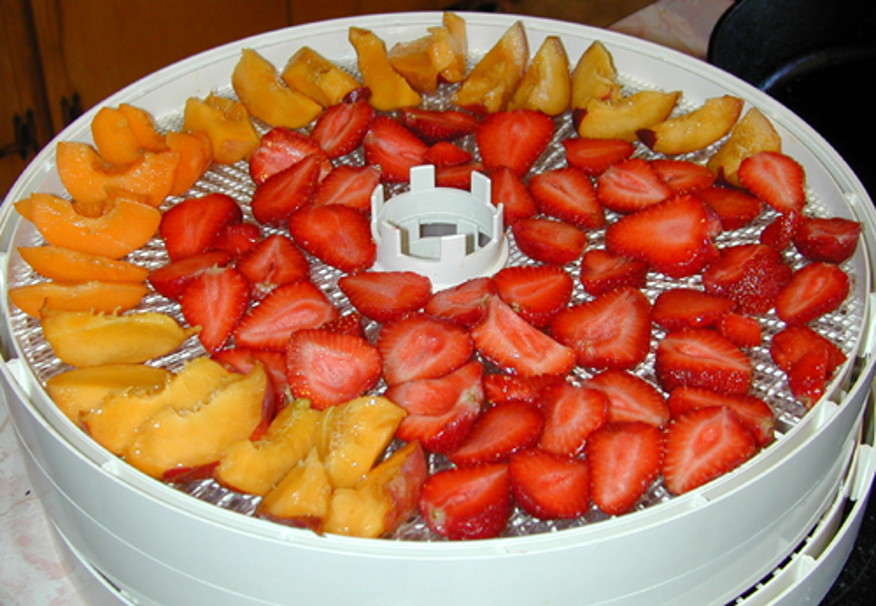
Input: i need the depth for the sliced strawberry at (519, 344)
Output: 612 millimetres.
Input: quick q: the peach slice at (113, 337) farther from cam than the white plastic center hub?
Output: Nope.
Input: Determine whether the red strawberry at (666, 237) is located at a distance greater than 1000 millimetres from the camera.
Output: Nope.
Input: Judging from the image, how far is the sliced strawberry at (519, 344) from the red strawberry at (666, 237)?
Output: 91 millimetres.
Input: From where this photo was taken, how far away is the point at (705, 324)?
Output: 628 millimetres.
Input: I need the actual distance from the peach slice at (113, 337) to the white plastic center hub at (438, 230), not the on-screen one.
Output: 181 millimetres.
